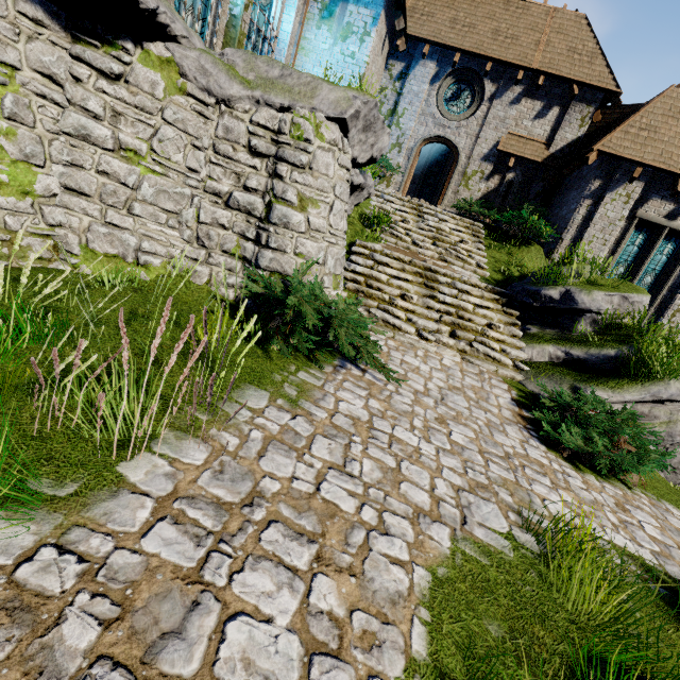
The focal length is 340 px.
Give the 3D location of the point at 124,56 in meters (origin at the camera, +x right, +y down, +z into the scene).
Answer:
(-3.14, -4.13, 4.96)

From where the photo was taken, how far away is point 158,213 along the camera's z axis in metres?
5.66

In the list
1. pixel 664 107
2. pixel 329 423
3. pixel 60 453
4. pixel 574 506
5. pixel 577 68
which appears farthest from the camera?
pixel 577 68

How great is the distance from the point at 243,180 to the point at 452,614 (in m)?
6.32

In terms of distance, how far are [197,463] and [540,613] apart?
2.89 m

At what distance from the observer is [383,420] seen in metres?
4.41

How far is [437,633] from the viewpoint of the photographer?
2.21m

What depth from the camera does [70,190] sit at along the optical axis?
5184 mm

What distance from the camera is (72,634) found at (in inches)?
59.4

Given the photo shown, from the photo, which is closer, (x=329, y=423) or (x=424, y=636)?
(x=424, y=636)

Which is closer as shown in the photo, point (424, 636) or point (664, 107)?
point (424, 636)

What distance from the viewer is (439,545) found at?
2.86m

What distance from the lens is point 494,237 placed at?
13125mm

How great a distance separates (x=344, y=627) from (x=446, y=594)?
3.12ft

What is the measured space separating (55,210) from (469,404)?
24.1 feet

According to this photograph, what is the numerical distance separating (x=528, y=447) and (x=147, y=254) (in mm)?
7031

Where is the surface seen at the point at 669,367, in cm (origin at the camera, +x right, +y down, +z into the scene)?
(631, 52, 651)

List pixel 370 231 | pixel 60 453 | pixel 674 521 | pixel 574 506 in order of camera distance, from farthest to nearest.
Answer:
pixel 370 231 > pixel 674 521 > pixel 574 506 > pixel 60 453

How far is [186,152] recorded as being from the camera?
5645mm

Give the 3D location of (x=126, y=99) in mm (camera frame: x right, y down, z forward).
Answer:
(-3209, -3625, 5121)

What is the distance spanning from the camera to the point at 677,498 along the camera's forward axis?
601 centimetres

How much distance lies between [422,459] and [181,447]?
259cm

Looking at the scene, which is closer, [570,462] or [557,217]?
[570,462]
